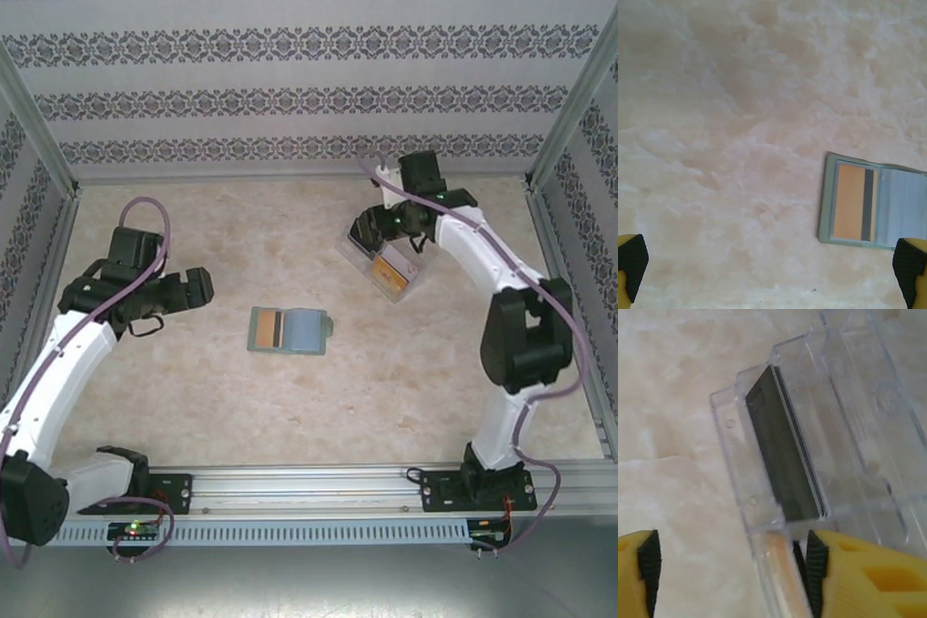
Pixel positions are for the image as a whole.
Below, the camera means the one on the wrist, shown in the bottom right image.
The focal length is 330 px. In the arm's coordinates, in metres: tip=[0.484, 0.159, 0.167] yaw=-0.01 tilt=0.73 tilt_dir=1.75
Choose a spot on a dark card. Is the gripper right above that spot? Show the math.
Dark card: pixel (786, 452)
Spot straight below the gripper: (767, 524)
Gap right in the picture ~ 0.017 m
Gap up in the picture ~ 0.040 m
Picture right, in the arm's axes = (cos(yaw), sin(yaw)) = (cos(-0.01), sin(-0.01)) = (1.000, -0.010)
Picture up, in the arm's axes = (-sin(yaw), cos(yaw)) = (0.010, 1.000)
Move = gap right * picture right + gap up * picture up = 0.017 * (1.000, -0.010) + 0.040 * (0.010, 1.000) = (0.017, 0.040) m
Target = tip + move = (0.484, 0.159) + (0.017, 0.040) = (0.501, 0.199) m
Distance to move = sqrt(0.017**2 + 0.040**2) = 0.043 m
Lined up (within 0.02 m)? 0.043 >= 0.02, so no
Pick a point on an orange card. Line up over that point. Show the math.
Orange card: pixel (777, 574)
Spot straight below the gripper: (767, 524)
Gap right in the picture ~ 0.006 m
Gap up in the picture ~ -0.035 m
Picture right, in the arm's axes = (cos(yaw), sin(yaw)) = (cos(-0.01), sin(-0.01)) = (1.000, -0.010)
Picture up, in the arm's axes = (-sin(yaw), cos(yaw)) = (0.010, 1.000)
Move = gap right * picture right + gap up * picture up = 0.006 * (1.000, -0.010) + (-0.035) * (0.010, 1.000) = (0.006, -0.035) m
Target = tip + move = (0.484, 0.159) + (0.006, -0.035) = (0.490, 0.124) m
Distance to move = sqrt(0.006**2 + (-0.035)**2) = 0.036 m
Lined up already (within 0.02 m)? 0.036 >= 0.02, so no
